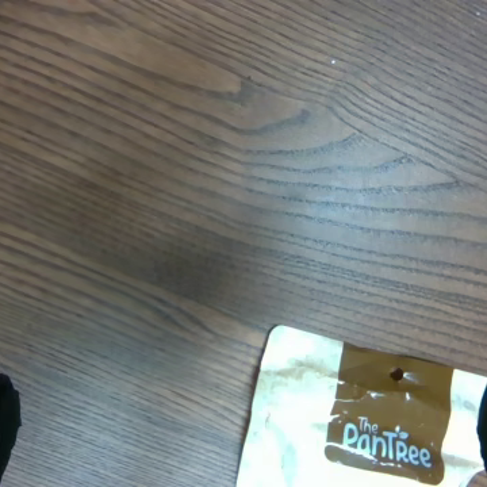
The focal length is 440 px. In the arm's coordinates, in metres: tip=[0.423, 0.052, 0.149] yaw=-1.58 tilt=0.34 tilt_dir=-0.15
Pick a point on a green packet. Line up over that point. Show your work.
Green packet: pixel (365, 413)
Spot straight below the gripper: (227, 270)
Error right in the picture ≈ 0.084 m
Error up in the picture ≈ -0.088 m
Picture right, in the arm's axes = (cos(yaw), sin(yaw)) = (cos(-1.58), sin(-1.58)) = (-0.009, -1.000)
Picture up, in the arm's axes = (-sin(yaw), cos(yaw)) = (1.000, -0.009)
Move = error right × picture right + error up × picture up = 0.084 × (-0.009, -1.000) + (-0.088) × (1.000, -0.009) = (-0.089, -0.083) m
New position = tip + move = (0.423, 0.052) + (-0.089, -0.083) = (0.334, -0.031) m
Distance to move = √((-0.089)² + (-0.083)²) = 0.122 m
Lined up before the move (within 0.02 m)? 0.122 ≥ 0.02, so no
